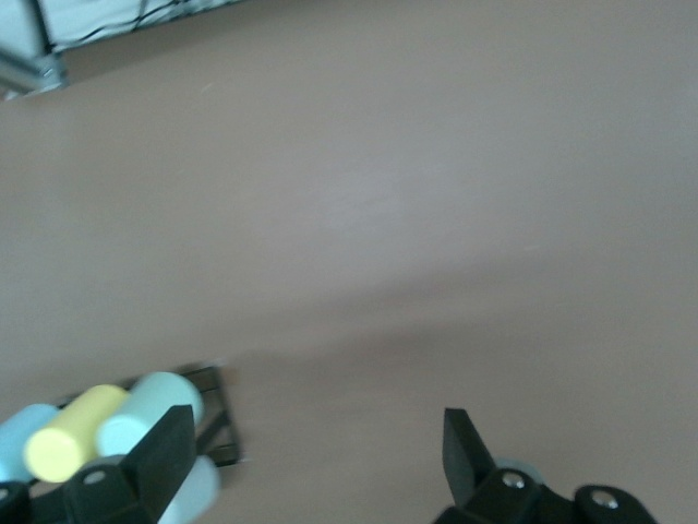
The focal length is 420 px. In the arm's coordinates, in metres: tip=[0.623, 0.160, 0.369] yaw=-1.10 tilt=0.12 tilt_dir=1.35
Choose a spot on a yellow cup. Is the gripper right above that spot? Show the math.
Yellow cup: at (61, 447)
Going straight down, the gripper lands at: (368, 299)
Gap right in the image ≈ -0.294 m
Gap up in the image ≈ -0.125 m
Image right, in the arm's axes = (cos(yaw), sin(yaw)) = (cos(-1.10), sin(-1.10)) = (0.454, -0.891)
Image up, in the arm's axes = (-sin(yaw), cos(yaw)) = (0.891, 0.454)
Move = gap right * image right + gap up * image up = -0.294 * (0.454, -0.891) + (-0.125) * (0.891, 0.454) = (-0.245, 0.205) m
New position = tip + move = (0.623, 0.160) + (-0.245, 0.205) = (0.378, 0.365) m
Distance to move = sqrt((-0.245)^2 + 0.205^2) = 0.319 m
Lined up (within 0.02 m)? 0.319 >= 0.02, so no
